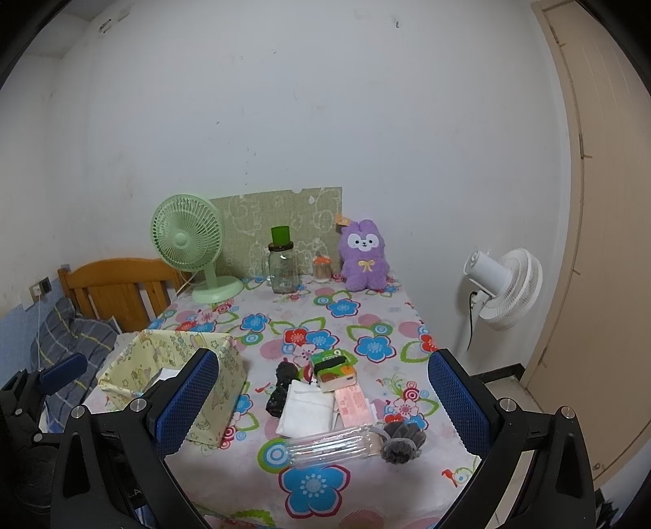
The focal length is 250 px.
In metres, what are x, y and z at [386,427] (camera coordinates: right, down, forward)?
(0.082, 0.193, 0.278)

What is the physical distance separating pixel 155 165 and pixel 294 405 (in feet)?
2.920

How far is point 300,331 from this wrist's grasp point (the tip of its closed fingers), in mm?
418

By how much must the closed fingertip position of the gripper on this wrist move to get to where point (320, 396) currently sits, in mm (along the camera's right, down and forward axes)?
(-6, 130, 200)

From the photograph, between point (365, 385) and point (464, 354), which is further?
point (464, 354)

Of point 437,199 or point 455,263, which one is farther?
point 455,263

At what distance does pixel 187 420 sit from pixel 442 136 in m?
0.904

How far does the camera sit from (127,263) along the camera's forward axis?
30.88 inches

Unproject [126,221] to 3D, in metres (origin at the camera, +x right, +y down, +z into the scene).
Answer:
(-0.784, -0.230, 0.754)

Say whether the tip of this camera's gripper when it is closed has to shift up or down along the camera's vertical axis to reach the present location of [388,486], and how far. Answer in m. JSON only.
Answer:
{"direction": "down", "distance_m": 0.208}

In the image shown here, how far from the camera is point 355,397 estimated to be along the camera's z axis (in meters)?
0.327

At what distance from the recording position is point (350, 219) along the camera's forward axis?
2.553ft

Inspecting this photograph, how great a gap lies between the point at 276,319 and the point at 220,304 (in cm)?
19.7

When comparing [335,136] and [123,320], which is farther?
[123,320]

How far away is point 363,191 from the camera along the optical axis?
0.743m

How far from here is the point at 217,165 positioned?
70.3 centimetres

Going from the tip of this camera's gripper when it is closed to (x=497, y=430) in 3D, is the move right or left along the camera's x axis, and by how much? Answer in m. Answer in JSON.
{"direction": "right", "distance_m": 0.055}

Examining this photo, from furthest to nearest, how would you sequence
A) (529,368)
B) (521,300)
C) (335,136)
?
1. (529,368)
2. (335,136)
3. (521,300)

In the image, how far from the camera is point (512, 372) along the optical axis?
109.3 centimetres

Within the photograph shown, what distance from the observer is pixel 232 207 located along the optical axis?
760 mm

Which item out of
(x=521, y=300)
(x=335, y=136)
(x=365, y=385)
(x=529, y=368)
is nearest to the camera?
(x=365, y=385)

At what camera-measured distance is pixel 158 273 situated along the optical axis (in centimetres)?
80.3

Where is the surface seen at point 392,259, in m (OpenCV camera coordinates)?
(0.233, -0.065, 0.828)

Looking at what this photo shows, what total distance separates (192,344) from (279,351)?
173mm

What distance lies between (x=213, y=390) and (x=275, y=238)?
0.469m

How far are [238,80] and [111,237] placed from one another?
31.72 inches

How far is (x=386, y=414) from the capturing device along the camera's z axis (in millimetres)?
321
